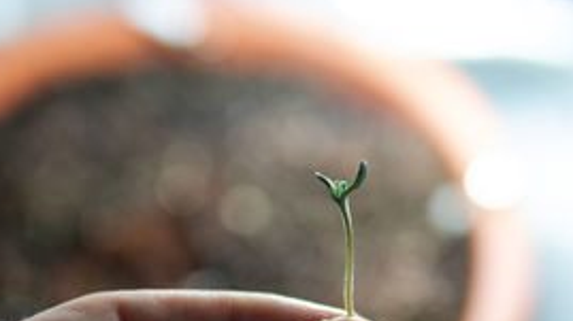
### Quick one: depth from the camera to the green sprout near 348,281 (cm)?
That's 28.4 centimeters.

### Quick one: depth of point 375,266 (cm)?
That's 40.8 centimeters.

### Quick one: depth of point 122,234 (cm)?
That's 42.6 centimeters.

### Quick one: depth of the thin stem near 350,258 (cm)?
That's 27.4 centimeters.

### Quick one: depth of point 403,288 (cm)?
That's 40.6 centimeters.

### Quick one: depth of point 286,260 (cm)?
That's 41.1 centimeters.

